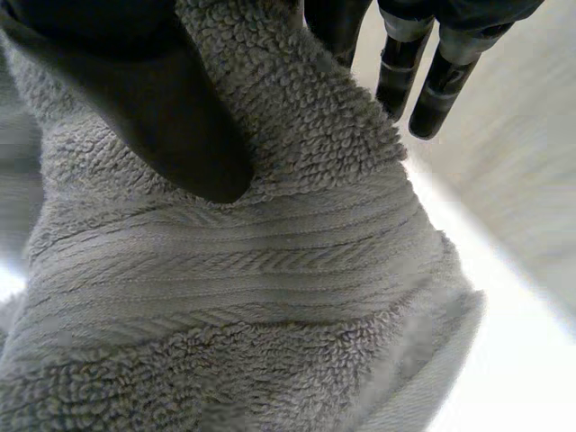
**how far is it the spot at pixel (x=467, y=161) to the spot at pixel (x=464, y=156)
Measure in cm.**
1.1

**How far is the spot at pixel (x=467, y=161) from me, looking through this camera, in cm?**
61.1

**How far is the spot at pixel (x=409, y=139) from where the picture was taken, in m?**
0.687

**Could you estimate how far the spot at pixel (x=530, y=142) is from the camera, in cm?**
54.3

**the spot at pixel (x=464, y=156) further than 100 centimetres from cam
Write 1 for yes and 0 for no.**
0

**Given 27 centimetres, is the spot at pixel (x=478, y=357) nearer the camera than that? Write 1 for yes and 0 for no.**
0

